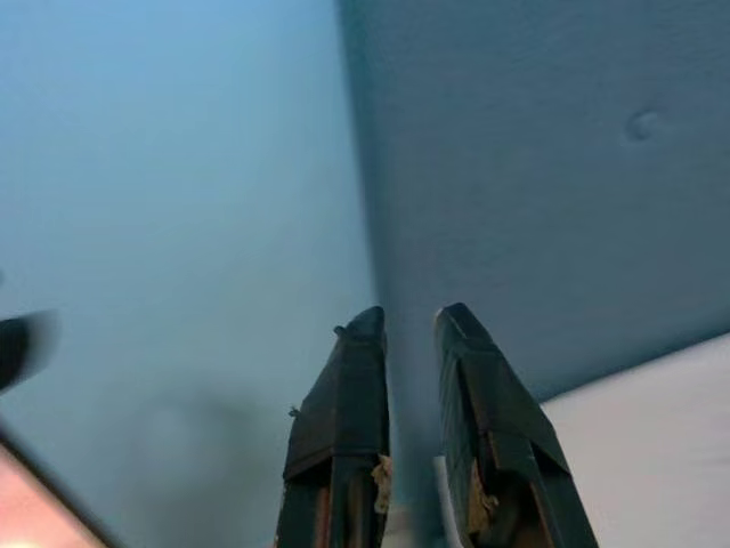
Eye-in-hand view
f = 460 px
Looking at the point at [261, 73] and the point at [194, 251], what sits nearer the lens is the point at [261, 73].
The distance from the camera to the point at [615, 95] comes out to 33.8cm.
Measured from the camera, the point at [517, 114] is 32.8cm away.
